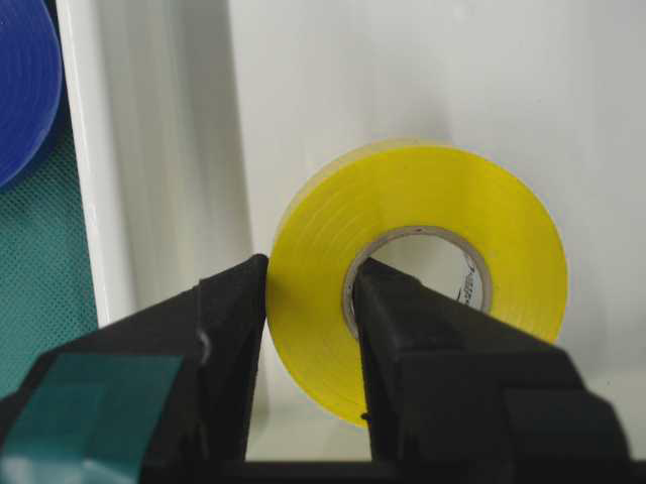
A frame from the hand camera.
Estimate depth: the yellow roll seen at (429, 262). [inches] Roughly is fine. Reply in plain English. From the viewpoint of this photo, the yellow roll seen at (429, 262) is 7 inches away.
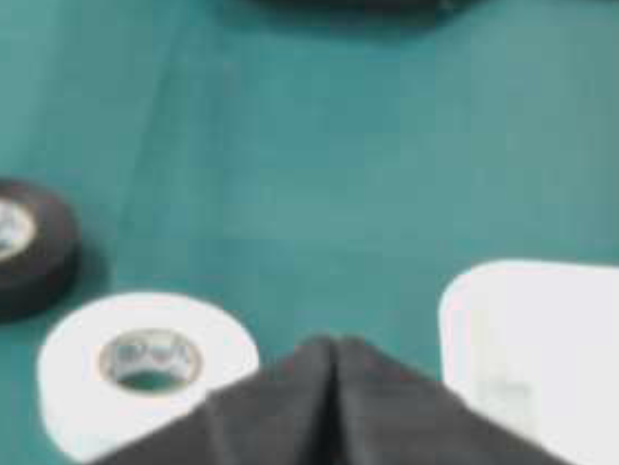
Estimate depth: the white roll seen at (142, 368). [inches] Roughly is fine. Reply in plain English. From the viewpoint of this photo, the white roll seen at (142, 368) is 20 inches away.
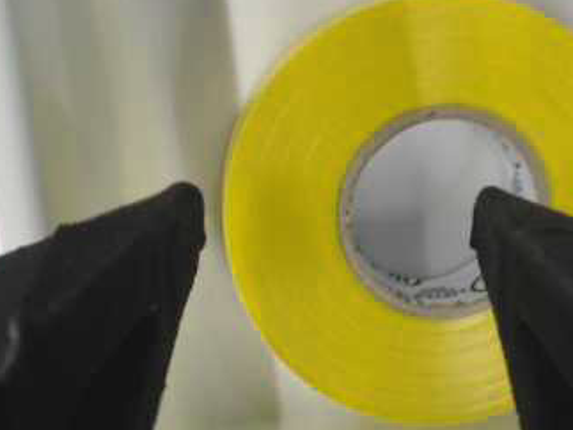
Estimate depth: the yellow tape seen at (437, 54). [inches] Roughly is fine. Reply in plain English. From the viewpoint of this photo, the yellow tape seen at (437, 54) is 7 inches away.
